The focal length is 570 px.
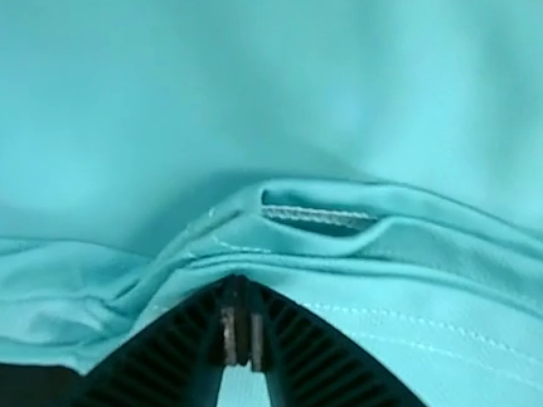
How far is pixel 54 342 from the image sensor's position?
0.15 metres

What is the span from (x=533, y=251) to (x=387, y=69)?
5.7cm

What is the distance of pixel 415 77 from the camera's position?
0.415ft

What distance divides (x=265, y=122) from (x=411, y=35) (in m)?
0.04

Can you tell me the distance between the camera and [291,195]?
135 millimetres

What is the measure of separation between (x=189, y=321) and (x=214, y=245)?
0.100 feet

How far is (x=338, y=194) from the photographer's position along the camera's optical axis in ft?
0.44

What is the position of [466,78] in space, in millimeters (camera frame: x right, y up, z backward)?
(43, 27, -127)

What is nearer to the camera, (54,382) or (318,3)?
(318,3)

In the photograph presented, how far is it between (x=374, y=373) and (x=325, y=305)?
0.151ft

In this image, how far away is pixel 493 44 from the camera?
123 mm

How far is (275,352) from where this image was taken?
0.10 m

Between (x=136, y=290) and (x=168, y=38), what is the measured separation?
2.45 inches

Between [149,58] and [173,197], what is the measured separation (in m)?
0.03

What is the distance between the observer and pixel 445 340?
14.5 cm

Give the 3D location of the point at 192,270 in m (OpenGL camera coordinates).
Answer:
(-0.019, -0.016, -0.140)

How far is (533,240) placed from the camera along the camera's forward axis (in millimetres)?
137

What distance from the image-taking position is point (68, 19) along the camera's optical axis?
12.5 cm

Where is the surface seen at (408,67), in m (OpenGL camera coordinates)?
(0.030, 0.030, -0.126)
